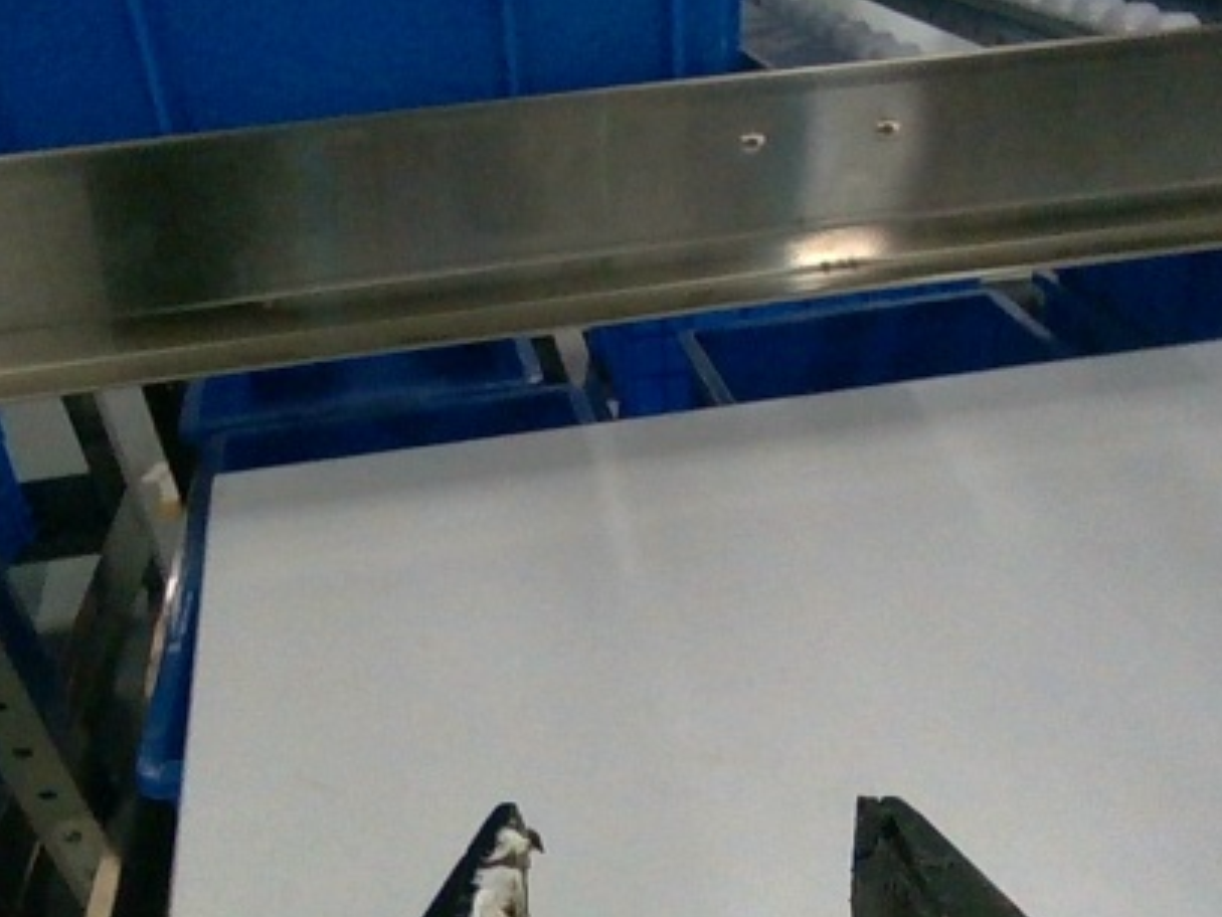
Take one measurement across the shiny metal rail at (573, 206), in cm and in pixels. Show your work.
True span ≈ 9.4 cm
Edges: (562, 98), (585, 320)
Span in the image = √((585 − 562)² + (320 − 98)²) = 223 px
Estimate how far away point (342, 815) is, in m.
0.442
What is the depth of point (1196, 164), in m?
0.536
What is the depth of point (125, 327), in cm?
49.9
